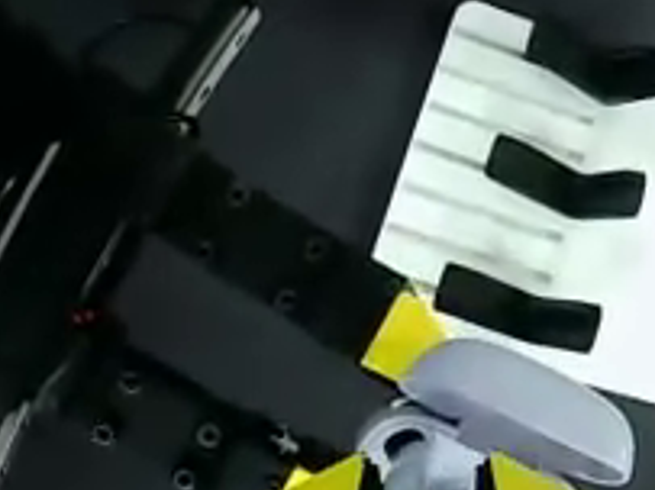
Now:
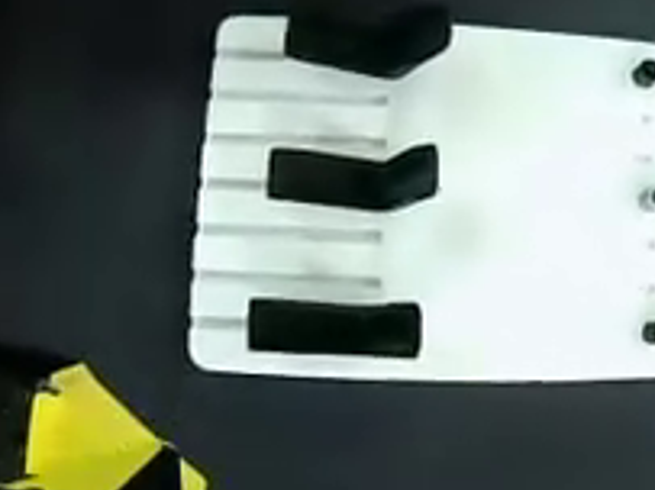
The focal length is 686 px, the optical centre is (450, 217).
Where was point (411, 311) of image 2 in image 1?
[591, 311]
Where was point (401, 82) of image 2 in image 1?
[611, 109]
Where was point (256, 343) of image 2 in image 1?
[439, 304]
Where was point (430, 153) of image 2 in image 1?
[639, 179]
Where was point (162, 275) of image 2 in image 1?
[349, 218]
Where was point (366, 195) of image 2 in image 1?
[562, 199]
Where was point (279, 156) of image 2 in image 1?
[503, 142]
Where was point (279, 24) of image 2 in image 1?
[523, 24]
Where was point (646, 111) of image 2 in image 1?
out of view
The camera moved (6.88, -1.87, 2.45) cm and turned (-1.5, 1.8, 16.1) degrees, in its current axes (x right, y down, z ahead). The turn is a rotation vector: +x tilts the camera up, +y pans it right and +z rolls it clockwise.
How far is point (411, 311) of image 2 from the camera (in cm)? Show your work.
Match in image 1: (591, 311)
Lens distortion: small
Without the rotation = (591, 311) rotated by (1.5, -1.8, -16.1) degrees = (586, 253)
Parallax in x = 586 − 411 = 175 px
Pixels from centre = 586 − 450 = 136 px
Depth = (focal length × move right − pixels from centre × move ahead) ÷ parallax = (686 × 6.88 − 136 × 2.45) ÷ 175 = (4719.68 − 333.2) ÷ 175 = 4386.48 ÷ 175 = 25.1 cm
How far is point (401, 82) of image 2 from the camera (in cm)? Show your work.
Match in image 1: (611, 109)
Lens distortion: small
Without the rotation = (611, 109) rotated by (1.5, -1.8, -16.1) degrees = (551, 54)
Parallax in x = 551 − 401 = 150 px
Pixels from centre = 551 − 450 = 101 px
Depth = (focal length × move right − pixels from centre × move ahead) ÷ parallax = (686 × 6.88 − 101 × 2.45) ÷ 150 = (4719.68 − 247.45) ÷ 150 = 4472.23 ÷ 150 = 29.8 cm
